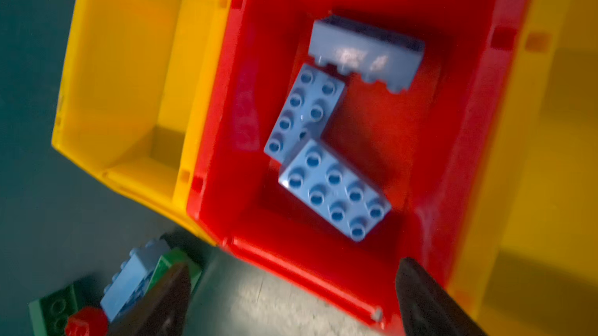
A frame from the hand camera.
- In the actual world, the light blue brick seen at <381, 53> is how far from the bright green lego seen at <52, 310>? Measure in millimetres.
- 377 mm.
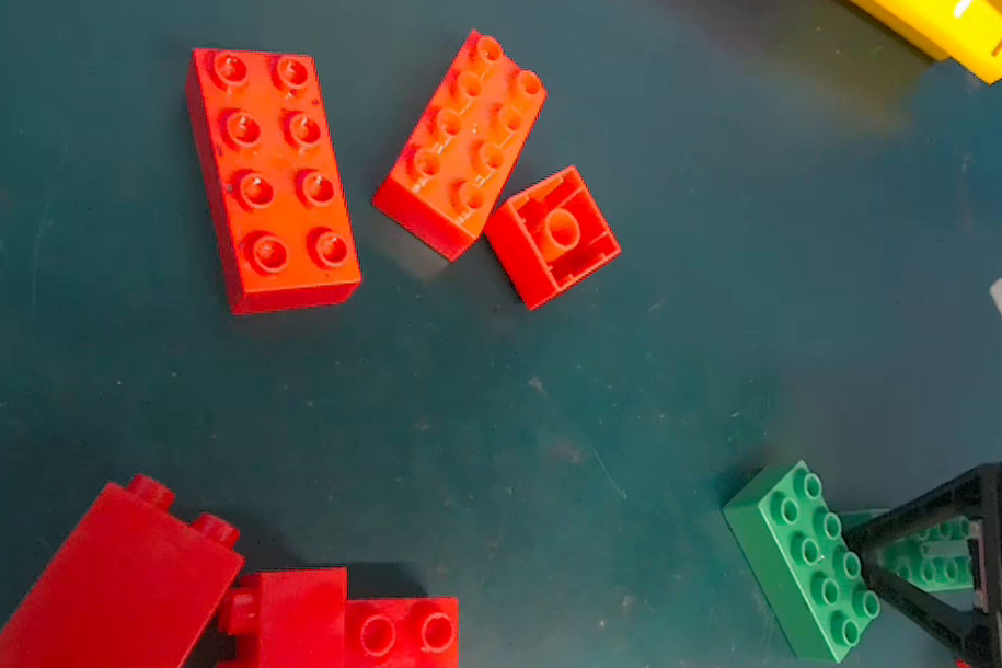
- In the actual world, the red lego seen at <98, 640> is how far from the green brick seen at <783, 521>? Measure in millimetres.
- 208 mm.
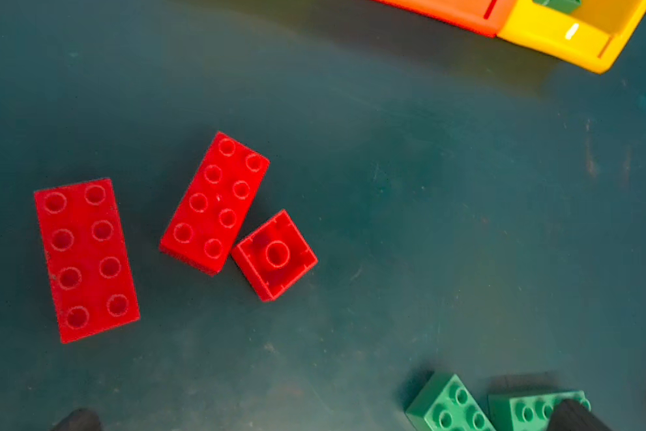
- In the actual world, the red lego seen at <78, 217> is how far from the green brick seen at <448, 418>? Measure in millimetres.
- 213 mm.
